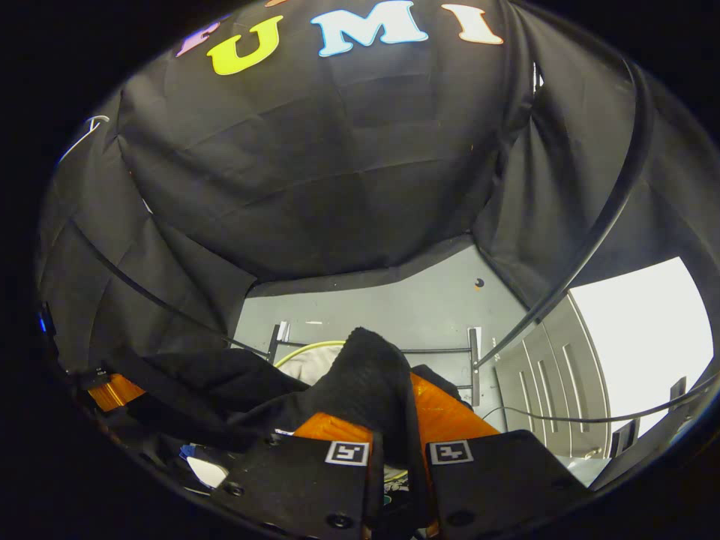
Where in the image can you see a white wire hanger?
[86, 131]

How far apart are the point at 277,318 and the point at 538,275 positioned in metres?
1.101

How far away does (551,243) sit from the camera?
703 mm

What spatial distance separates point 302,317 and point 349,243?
39.1cm

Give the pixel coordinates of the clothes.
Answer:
(208, 370)

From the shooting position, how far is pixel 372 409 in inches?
3.59

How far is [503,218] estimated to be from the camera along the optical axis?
0.925 meters

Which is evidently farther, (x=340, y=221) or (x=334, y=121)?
(x=340, y=221)

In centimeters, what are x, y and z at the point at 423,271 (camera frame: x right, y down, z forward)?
(29.7, 1.0, 110.1)

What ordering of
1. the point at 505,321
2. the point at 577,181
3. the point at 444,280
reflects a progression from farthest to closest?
the point at 444,280, the point at 505,321, the point at 577,181

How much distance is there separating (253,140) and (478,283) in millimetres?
1116

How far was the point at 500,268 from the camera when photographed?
0.991 meters

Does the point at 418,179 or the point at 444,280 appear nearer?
the point at 418,179

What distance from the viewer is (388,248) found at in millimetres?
1064

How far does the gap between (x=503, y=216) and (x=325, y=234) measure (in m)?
0.787

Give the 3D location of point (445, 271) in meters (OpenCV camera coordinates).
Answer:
(0.402, 0.009, 1.088)

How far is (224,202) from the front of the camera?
712 mm

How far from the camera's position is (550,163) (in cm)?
58.7

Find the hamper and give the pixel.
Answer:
(307, 349)

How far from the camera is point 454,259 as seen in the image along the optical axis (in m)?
1.136
